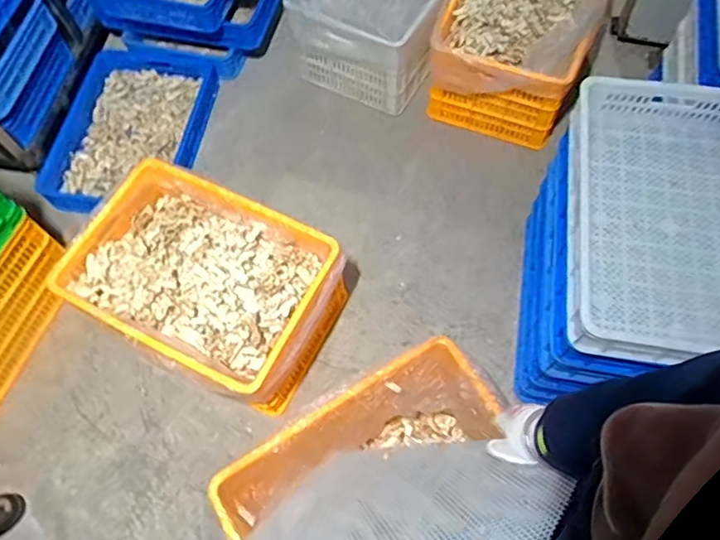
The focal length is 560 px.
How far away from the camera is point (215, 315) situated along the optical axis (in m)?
1.371

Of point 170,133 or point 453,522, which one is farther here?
point 170,133

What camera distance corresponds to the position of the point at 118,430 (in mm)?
1513

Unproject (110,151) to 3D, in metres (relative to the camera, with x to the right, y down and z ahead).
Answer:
(-0.842, -0.399, 1.907)

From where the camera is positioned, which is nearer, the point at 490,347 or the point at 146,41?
the point at 490,347

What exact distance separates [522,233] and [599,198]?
44.7 centimetres

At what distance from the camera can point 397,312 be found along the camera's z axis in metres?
1.622

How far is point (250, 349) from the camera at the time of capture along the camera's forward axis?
131.2 centimetres

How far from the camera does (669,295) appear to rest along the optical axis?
1056 mm

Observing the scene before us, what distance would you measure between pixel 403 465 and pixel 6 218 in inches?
46.08

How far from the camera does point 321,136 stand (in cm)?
181.4

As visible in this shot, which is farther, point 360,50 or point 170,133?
point 170,133

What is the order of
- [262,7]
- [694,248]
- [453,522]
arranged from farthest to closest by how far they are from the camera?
[262,7] → [694,248] → [453,522]

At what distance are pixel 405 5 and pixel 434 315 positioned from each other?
90.0 cm

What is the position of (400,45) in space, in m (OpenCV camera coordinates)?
(0.119, -0.655, 1.621)

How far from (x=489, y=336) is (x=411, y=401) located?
411mm

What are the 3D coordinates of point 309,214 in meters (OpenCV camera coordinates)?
(-0.165, -0.184, 1.841)

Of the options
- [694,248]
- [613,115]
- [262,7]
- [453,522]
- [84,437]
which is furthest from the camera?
[262,7]

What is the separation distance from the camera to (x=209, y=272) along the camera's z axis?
1.405m

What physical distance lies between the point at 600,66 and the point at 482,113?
24.11 inches

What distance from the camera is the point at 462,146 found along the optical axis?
1.861 m

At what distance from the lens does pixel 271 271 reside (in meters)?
1.400

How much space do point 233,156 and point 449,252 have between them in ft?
3.028
